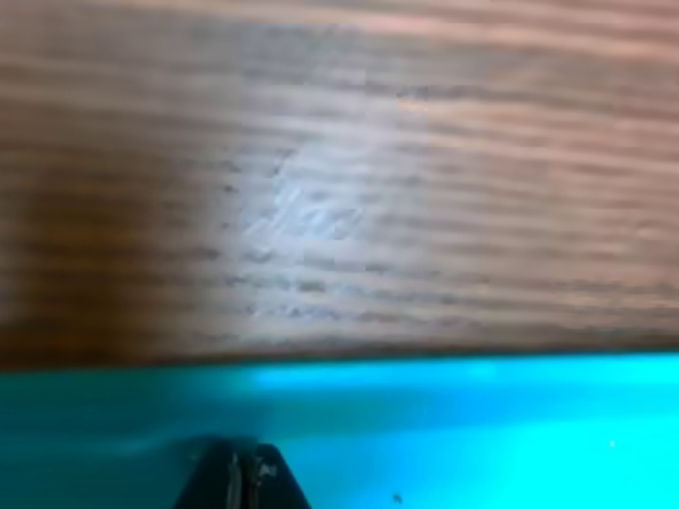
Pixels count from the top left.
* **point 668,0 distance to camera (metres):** 0.122
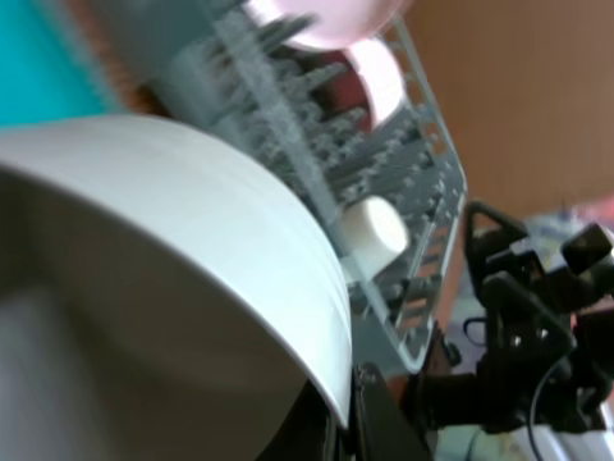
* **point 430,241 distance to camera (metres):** 0.574
